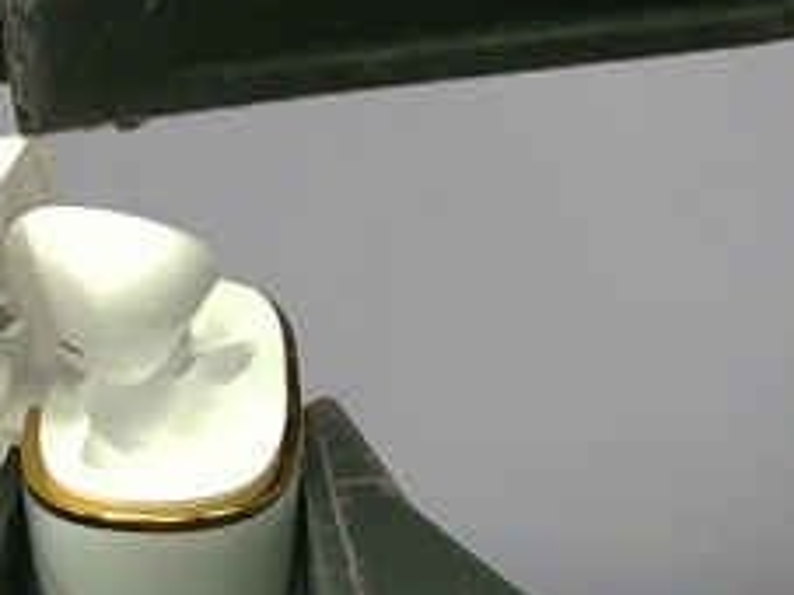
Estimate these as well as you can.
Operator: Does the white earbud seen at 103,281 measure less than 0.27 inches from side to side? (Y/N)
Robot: N
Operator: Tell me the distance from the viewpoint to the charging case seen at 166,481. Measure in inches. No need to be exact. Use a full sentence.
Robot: The distance from the camera to the charging case seen at 166,481 is 4 inches.
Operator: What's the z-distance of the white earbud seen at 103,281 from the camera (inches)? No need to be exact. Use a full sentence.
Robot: The estimated depth of the white earbud seen at 103,281 from the camera is 4 inches.
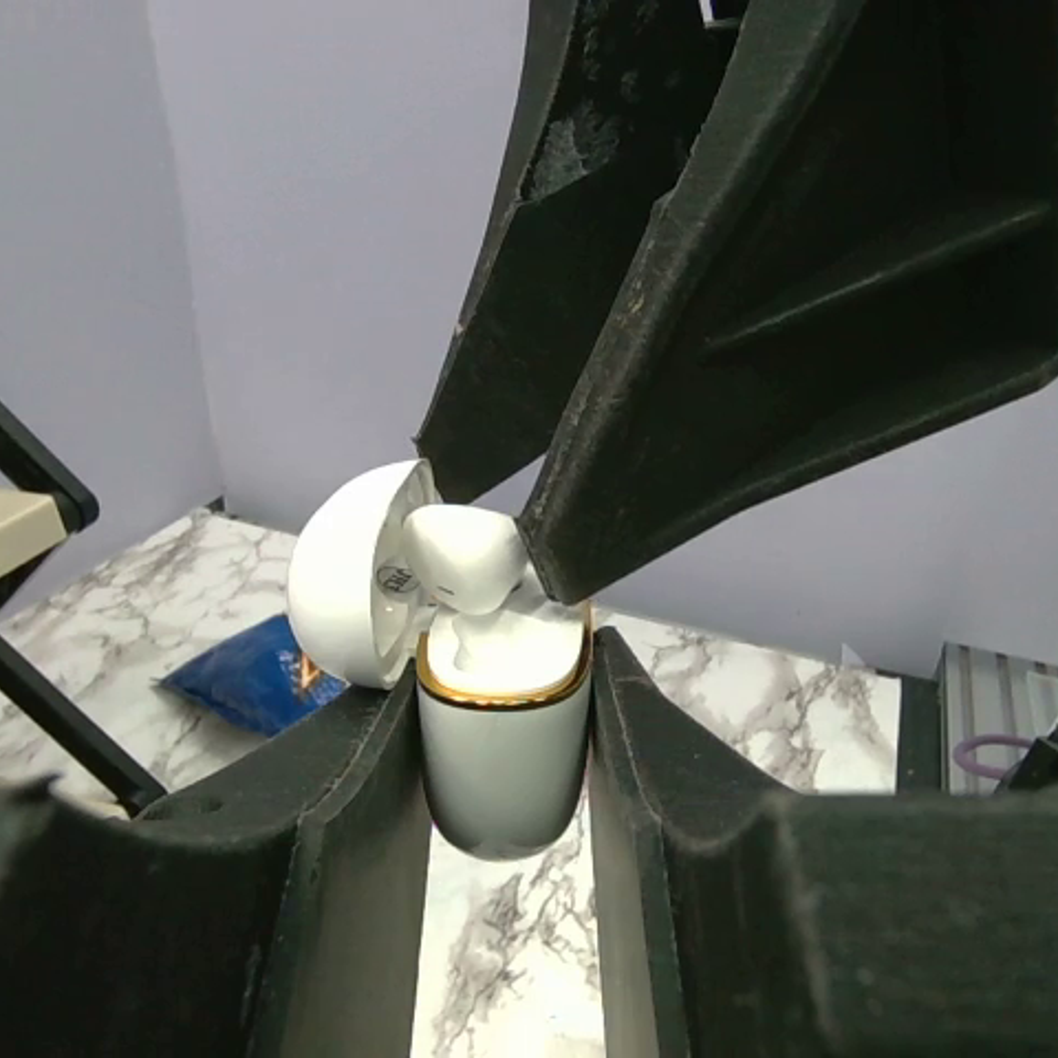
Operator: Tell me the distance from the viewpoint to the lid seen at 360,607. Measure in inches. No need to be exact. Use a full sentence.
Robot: The distance from the camera to the lid seen at 360,607 is 4 inches.
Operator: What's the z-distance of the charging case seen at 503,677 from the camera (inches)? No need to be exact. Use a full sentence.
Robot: The estimated depth of the charging case seen at 503,677 from the camera is 4 inches.
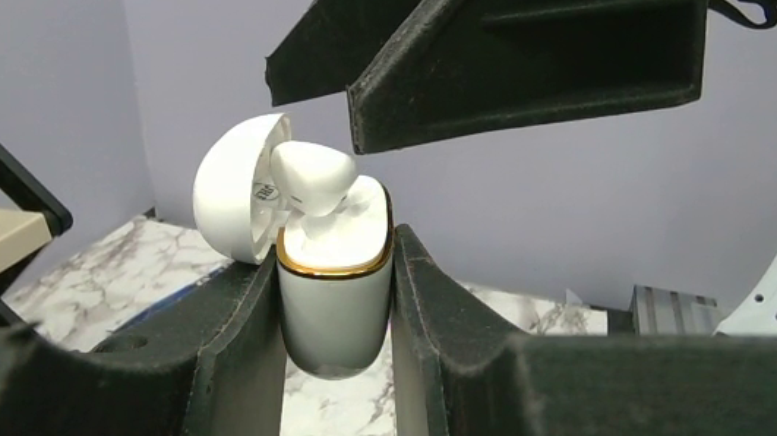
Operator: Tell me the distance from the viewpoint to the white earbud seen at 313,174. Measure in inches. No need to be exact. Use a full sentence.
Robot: The distance from the camera to the white earbud seen at 313,174 is 4 inches.
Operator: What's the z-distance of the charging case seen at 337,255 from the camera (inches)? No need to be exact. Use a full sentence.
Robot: The estimated depth of the charging case seen at 337,255 from the camera is 4 inches.
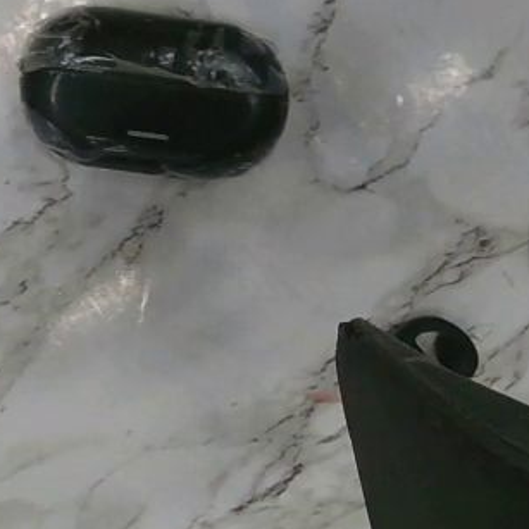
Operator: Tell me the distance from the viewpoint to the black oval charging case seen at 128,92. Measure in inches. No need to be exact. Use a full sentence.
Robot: The distance from the camera to the black oval charging case seen at 128,92 is 6 inches.
